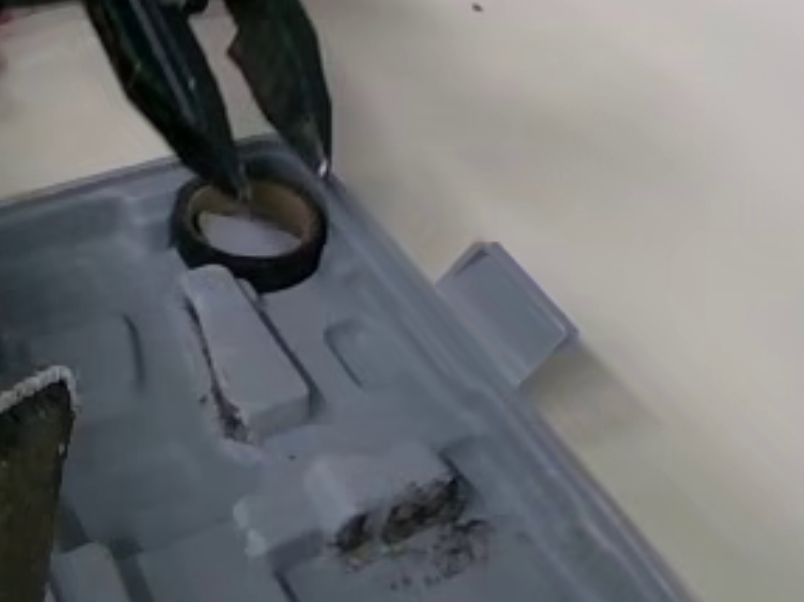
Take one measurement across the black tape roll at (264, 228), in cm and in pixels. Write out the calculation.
Real size ≈ 4.3 cm
Edge pixels: (178, 198), (321, 249)
Apparent size = √((321 − 178)² + (249 − 198)²) = 152 px
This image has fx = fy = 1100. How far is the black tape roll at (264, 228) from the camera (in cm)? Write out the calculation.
Distance from the camera = focal length × real size ÷ apparent size = 1100 × 4.3 ÷ 152 = 31.1 cm
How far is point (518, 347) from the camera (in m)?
0.27
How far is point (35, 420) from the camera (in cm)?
9.2
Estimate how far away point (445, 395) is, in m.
0.27
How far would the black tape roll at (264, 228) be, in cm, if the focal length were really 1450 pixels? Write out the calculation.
Distance from the camera = focal length × real size ÷ apparent size = 1450 × 4.3 ÷ 152 = 41.0 cm
